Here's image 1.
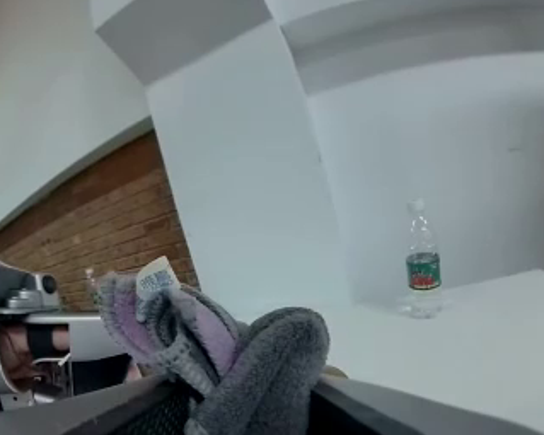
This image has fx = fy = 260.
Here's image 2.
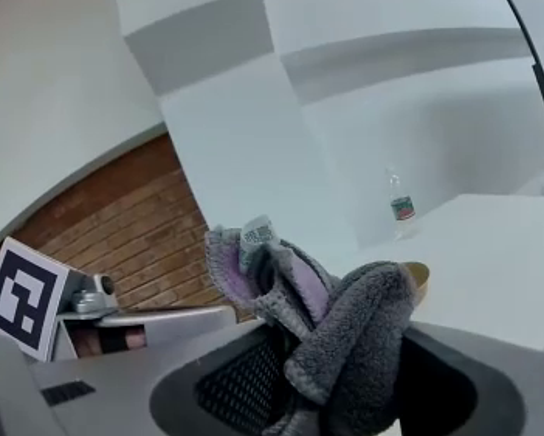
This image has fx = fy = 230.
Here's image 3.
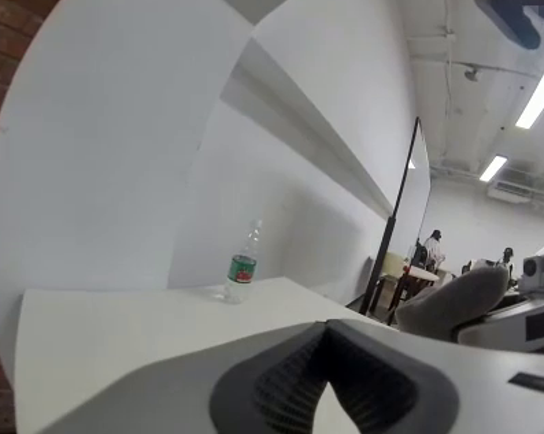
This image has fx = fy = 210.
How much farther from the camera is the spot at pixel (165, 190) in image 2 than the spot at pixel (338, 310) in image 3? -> 265mm
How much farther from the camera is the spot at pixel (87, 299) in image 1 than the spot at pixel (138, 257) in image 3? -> 646mm
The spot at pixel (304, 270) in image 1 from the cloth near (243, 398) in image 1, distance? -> 567mm
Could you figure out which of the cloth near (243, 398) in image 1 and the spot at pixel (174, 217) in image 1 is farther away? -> The spot at pixel (174, 217) in image 1
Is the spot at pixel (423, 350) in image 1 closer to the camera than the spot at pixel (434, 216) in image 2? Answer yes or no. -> Yes
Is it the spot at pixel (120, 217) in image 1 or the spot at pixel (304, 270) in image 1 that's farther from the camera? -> The spot at pixel (120, 217) in image 1
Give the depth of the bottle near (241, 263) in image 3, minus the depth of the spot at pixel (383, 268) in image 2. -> 433mm
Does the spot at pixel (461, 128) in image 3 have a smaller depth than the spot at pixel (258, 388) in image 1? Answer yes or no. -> No
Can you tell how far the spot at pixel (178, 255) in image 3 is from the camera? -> 711mm
